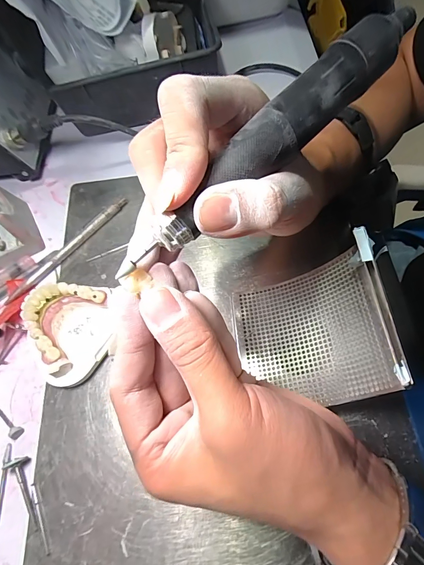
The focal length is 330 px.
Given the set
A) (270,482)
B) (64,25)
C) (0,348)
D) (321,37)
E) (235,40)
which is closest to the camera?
(270,482)

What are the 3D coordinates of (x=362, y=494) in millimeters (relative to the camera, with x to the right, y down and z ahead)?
(62, 86, 122)

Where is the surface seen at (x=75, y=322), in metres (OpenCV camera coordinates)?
(-0.105, 0.033, 0.275)

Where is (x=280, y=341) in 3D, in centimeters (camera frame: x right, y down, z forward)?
(5.5, 4.5, 24.1)

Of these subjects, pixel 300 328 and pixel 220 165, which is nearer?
pixel 220 165

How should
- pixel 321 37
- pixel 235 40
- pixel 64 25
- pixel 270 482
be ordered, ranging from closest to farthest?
pixel 270 482 < pixel 64 25 < pixel 235 40 < pixel 321 37

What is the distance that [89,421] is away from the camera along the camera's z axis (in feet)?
0.82

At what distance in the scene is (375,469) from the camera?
0.14 metres

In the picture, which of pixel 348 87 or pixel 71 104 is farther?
pixel 71 104

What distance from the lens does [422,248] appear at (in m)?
0.44

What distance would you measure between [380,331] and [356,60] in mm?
143

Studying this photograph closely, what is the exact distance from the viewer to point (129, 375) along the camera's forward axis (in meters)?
0.14

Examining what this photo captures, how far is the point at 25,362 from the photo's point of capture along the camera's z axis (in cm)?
28.0

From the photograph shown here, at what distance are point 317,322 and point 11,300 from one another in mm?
257

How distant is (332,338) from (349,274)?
4.6cm

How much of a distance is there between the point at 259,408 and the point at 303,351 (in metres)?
0.12

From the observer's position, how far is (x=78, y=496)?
0.23 meters

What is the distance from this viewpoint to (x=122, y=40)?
33.1 centimetres

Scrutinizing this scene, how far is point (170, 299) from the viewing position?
140mm

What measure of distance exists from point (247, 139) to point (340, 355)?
149mm

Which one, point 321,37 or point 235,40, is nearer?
point 235,40

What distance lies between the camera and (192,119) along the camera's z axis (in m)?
0.13

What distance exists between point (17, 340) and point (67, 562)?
0.16 m
